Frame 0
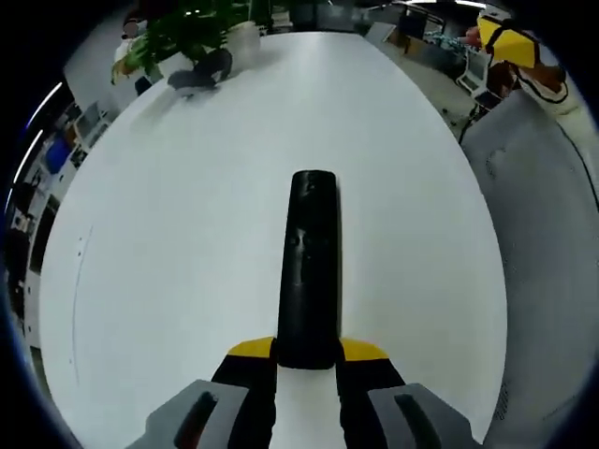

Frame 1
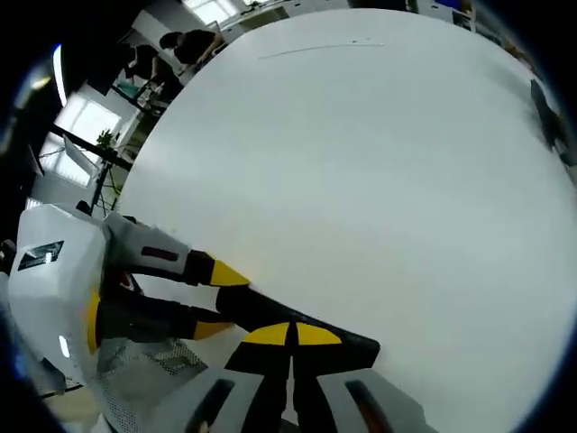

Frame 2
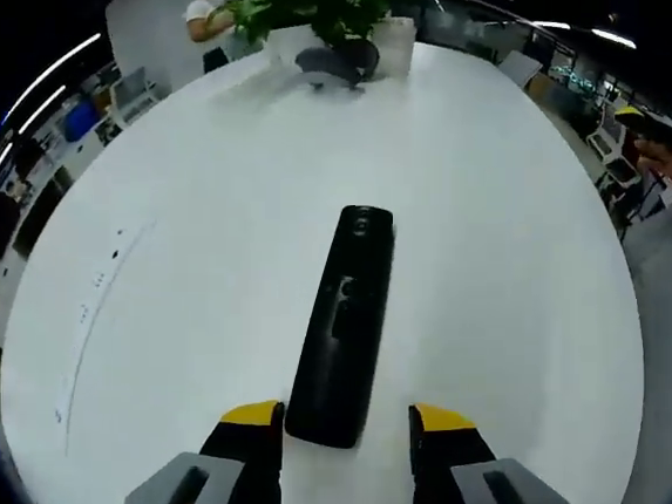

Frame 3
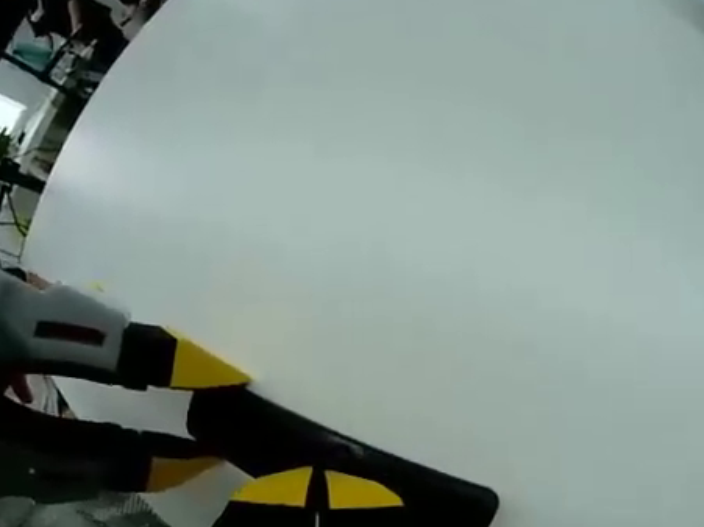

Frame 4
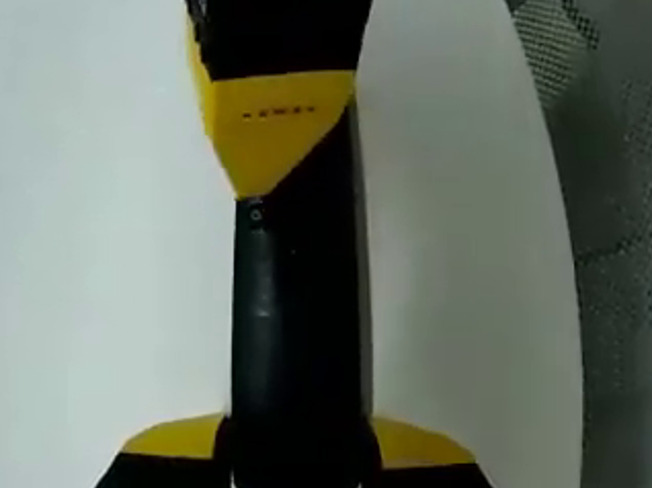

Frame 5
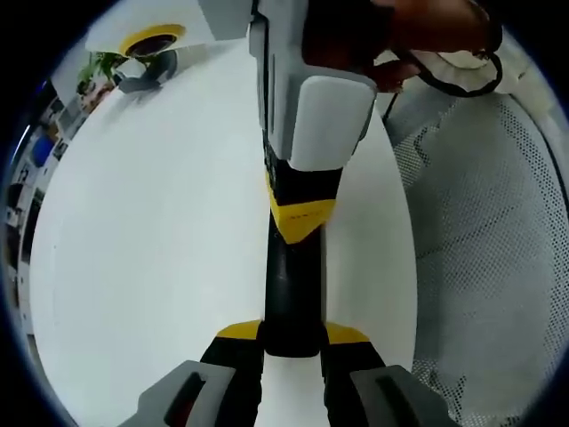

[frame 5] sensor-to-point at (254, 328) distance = 3.5 in
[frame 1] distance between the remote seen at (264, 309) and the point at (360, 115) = 8.8 in
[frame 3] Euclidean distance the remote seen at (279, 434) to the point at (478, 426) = 3.4 in
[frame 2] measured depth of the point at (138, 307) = 6.1 in
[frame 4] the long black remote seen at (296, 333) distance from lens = 5.0 in
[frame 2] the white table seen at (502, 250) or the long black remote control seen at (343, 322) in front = the long black remote control
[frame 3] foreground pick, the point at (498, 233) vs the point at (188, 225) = the point at (498, 233)
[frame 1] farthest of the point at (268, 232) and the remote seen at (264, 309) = the point at (268, 232)
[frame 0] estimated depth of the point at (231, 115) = 9.4 in
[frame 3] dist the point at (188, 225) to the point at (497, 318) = 7.5 in
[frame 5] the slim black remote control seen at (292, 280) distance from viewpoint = 4.8 in
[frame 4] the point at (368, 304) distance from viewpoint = 5.4 in
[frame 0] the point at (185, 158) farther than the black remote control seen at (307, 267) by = 3.3 in
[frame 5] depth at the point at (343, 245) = 5.6 in
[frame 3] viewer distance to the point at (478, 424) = 4.4 in
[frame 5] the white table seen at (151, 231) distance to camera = 5.8 in
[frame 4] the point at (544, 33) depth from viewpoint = 7.3 in
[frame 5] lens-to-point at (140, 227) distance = 5.9 in
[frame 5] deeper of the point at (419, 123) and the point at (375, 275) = the point at (419, 123)
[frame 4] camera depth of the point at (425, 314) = 5.5 in
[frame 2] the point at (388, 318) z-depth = 5.8 in
